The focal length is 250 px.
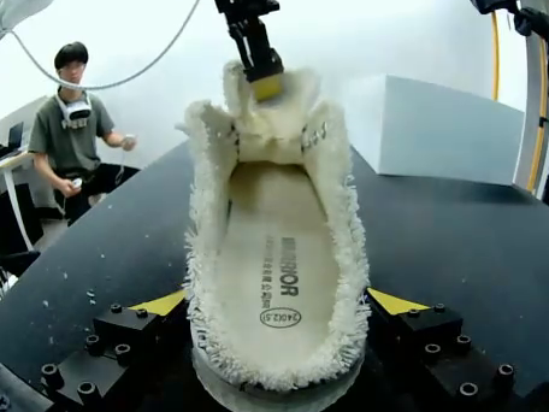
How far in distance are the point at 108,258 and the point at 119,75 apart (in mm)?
1708

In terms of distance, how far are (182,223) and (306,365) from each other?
18.0cm

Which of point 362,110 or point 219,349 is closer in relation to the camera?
point 219,349

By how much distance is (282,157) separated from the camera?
0.186 m

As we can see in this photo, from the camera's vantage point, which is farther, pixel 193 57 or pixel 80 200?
pixel 193 57

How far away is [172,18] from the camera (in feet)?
3.785

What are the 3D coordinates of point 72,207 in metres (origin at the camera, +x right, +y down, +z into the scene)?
(-1.056, 0.011, 1.025)

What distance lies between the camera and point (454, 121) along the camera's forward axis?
0.289m

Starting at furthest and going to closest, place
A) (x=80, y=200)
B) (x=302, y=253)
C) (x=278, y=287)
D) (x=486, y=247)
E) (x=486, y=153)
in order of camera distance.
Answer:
(x=80, y=200)
(x=486, y=153)
(x=486, y=247)
(x=302, y=253)
(x=278, y=287)

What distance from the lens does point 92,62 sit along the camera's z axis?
1220 millimetres

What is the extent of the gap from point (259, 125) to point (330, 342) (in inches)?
5.90

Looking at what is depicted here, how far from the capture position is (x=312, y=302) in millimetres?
106

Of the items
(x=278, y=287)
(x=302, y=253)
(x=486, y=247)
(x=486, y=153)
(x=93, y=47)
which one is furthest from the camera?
(x=93, y=47)

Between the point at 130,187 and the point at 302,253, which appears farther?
the point at 130,187

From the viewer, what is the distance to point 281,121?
0.177m

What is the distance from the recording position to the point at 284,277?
122mm

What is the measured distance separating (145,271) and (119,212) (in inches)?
4.66

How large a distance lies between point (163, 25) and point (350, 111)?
1.414 meters

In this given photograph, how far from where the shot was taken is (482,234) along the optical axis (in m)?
0.186

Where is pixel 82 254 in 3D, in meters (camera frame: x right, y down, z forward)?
(-0.162, 0.041, 0.167)

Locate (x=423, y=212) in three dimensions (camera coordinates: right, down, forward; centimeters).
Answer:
(15.4, 0.7, 23.2)

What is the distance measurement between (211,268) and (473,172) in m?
0.420

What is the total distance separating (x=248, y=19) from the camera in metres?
0.116
